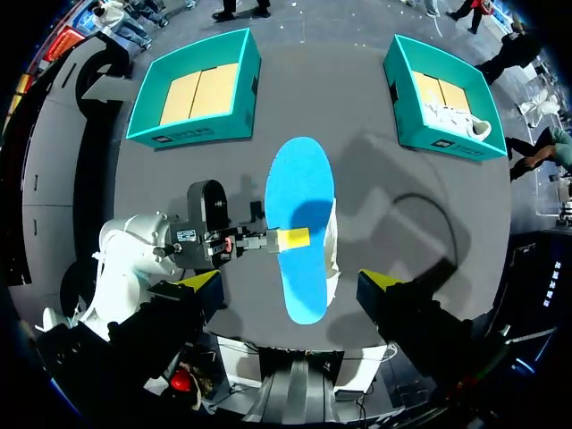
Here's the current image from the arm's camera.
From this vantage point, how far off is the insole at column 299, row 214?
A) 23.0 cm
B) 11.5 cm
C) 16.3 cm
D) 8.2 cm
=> A)
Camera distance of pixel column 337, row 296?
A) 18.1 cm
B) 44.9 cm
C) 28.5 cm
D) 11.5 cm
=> B)
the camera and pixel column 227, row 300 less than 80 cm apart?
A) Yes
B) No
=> A)
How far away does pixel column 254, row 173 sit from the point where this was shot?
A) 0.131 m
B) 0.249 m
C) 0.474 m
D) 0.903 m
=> C)
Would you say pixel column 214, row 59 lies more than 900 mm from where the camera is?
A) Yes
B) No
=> B)
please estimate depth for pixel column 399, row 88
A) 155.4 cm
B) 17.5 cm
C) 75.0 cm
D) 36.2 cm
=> D)
